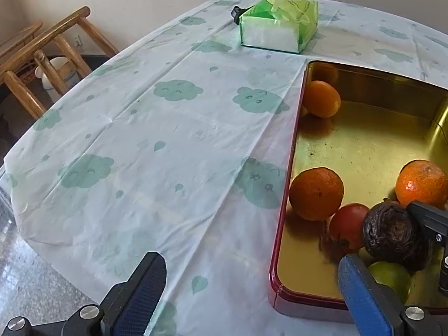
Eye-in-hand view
> After turning the printed photo 360 degrees, which side of the tangerine at 315,189 is the wrinkled dark passion fruit at 393,237 on, right or left?
right
> After mirroring the image horizontally, which of the two has the smaller x coordinate, the wrinkled dark passion fruit at 393,237 or the tangerine at 315,189?
the wrinkled dark passion fruit
